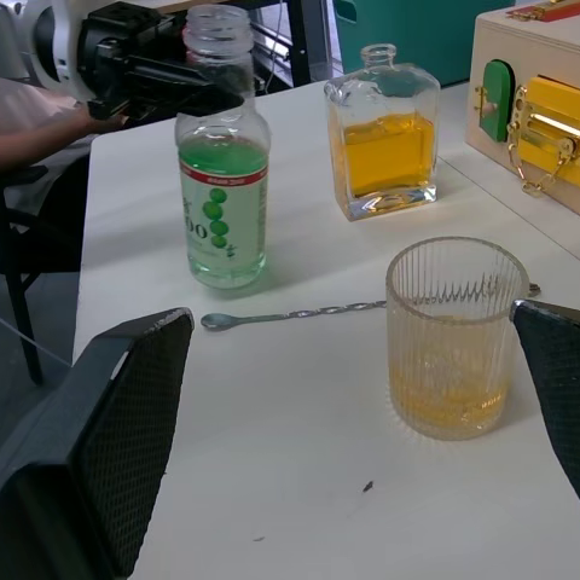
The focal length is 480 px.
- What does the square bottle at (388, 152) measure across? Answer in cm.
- 9.5 cm
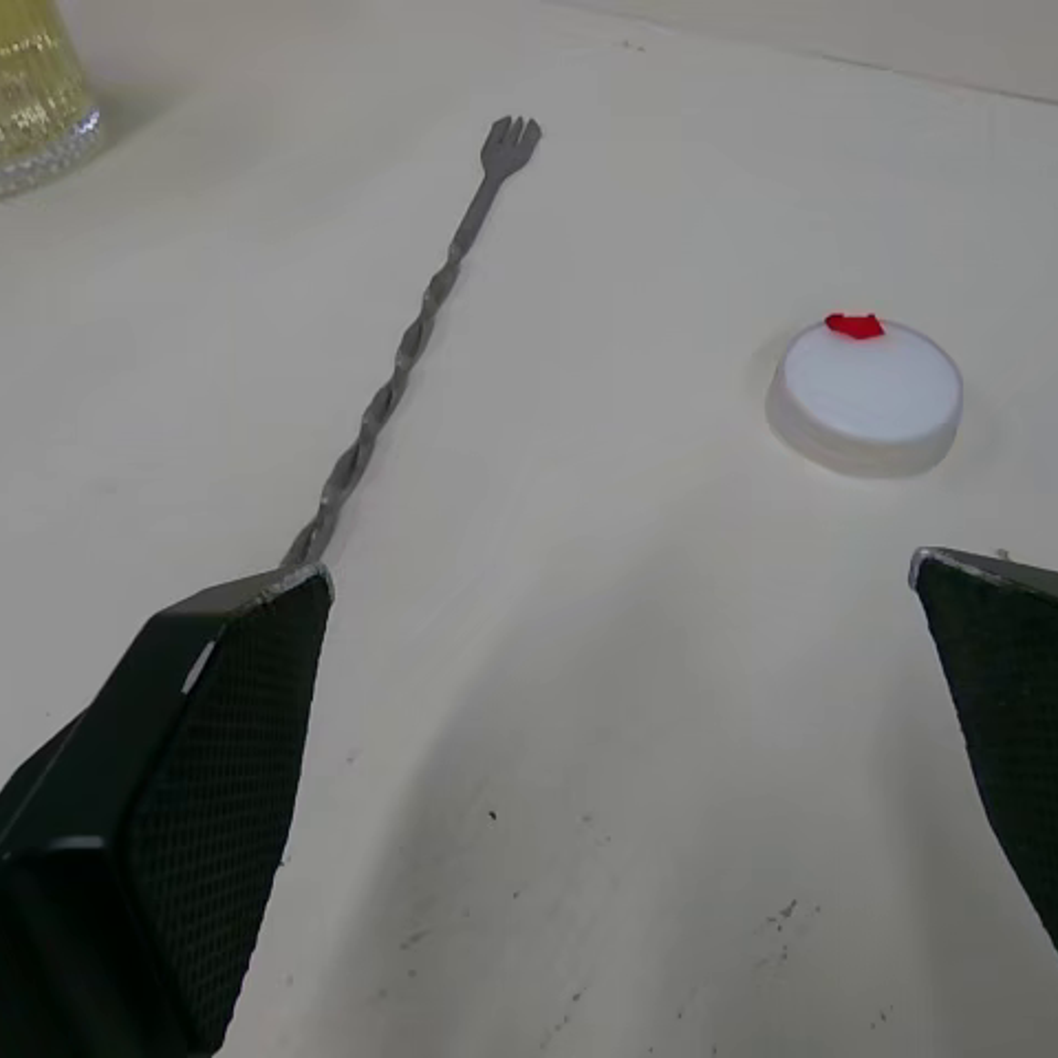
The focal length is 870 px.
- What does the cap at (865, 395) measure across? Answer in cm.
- 3.8 cm
